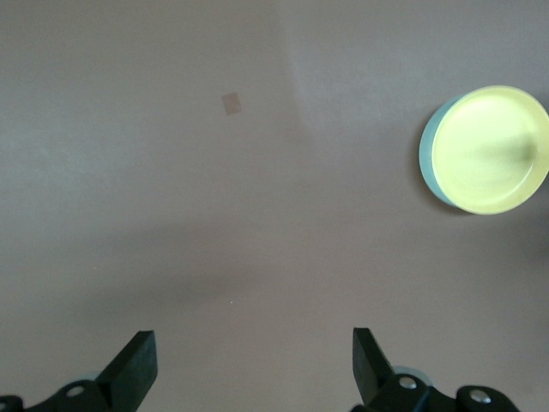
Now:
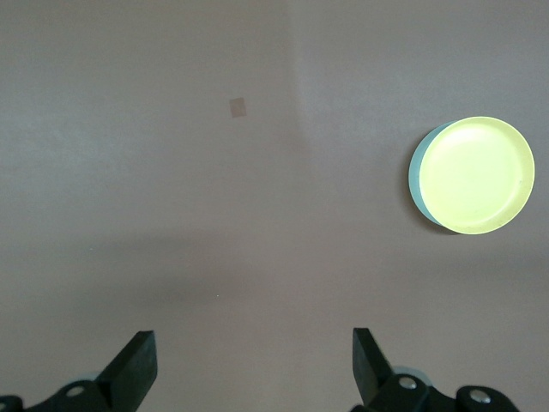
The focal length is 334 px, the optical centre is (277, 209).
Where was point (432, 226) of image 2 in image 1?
[448, 208]
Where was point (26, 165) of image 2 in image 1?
[16, 186]
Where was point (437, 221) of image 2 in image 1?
[452, 203]
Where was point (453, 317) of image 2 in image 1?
[476, 299]
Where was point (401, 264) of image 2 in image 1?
[419, 251]
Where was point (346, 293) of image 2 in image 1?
[363, 287]
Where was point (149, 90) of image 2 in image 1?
[136, 94]
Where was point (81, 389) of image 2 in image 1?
on the gripper
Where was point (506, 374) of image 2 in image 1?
[536, 353]
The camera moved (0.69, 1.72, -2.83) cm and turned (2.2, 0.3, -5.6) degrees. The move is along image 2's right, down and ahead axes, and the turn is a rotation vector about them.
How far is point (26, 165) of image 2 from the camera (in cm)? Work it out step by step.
In image 1: (16, 186)
Lens distortion: small
With the camera's turn undone = (16, 186) rotated by (-2.2, -0.3, 5.6) degrees = (17, 173)
Disparity in x = 17 − 26 = -9 px, too small to triangulate
Estimated depth ≈ 54.1 cm
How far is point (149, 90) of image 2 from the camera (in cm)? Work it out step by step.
In image 1: (136, 94)
Lens distortion: small
With the camera's turn undone = (136, 94) rotated by (-2.2, -0.3, 5.6) degrees = (147, 95)
Disparity in y = 95 − 90 = 5 px, too small to triangulate
Estimated depth ≈ 52.9 cm
